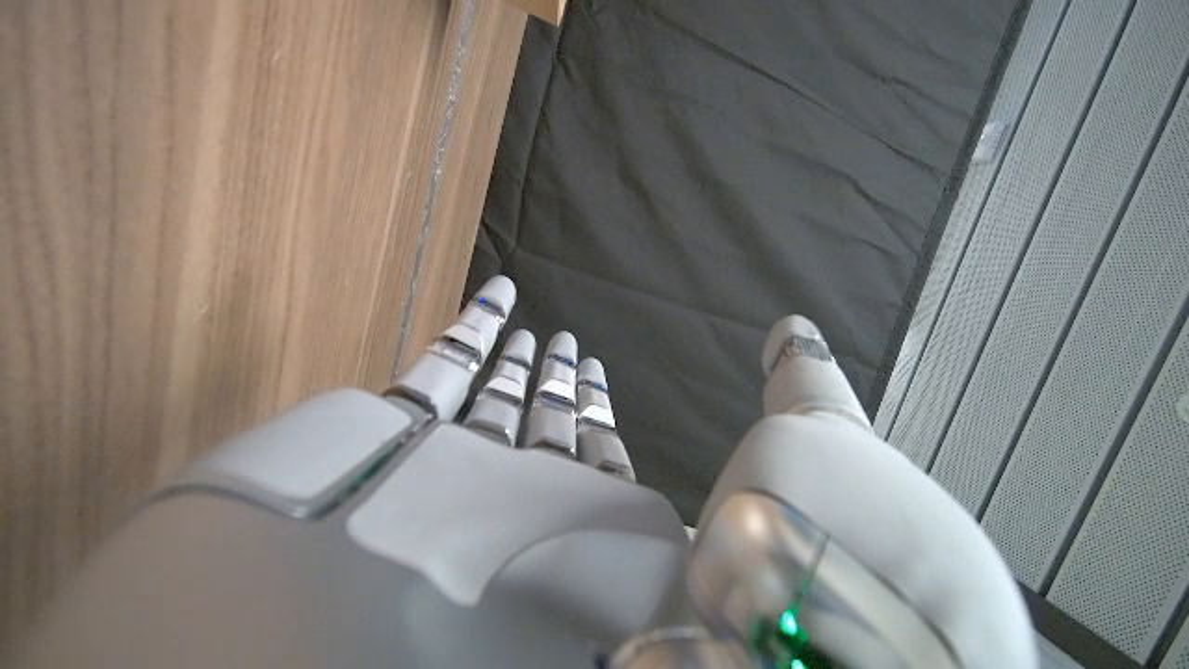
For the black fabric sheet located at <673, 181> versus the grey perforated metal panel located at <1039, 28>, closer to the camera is the black fabric sheet.
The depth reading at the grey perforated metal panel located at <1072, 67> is 54 inches.
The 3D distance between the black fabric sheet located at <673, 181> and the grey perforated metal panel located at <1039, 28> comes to 70 inches.
